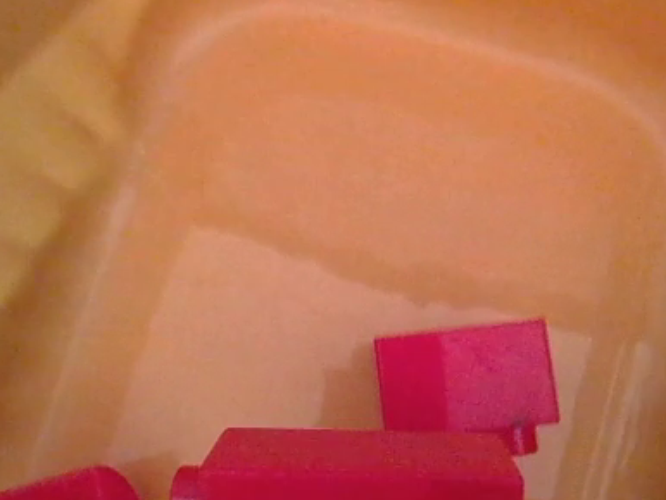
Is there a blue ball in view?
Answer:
No, there isn't.
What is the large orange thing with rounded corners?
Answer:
It looks like a shallow bin or tray.
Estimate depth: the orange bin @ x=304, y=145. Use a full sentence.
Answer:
The estimated depth of the orange bin @ x=304, y=145 from the camera is 16.3 centimetres.
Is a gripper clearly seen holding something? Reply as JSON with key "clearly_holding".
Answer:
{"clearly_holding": false}
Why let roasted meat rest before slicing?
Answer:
Resting helps the meat keep its juices when it is cut.
